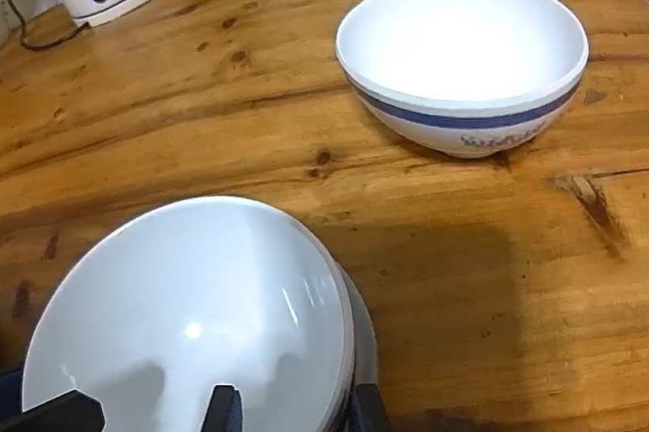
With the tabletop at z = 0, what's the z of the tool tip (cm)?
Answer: Approx. 5.1 cm.
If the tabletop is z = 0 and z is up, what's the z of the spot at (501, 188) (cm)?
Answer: Approx. 0.0 cm.
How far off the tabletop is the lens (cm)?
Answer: Approx. 17.4 cm.
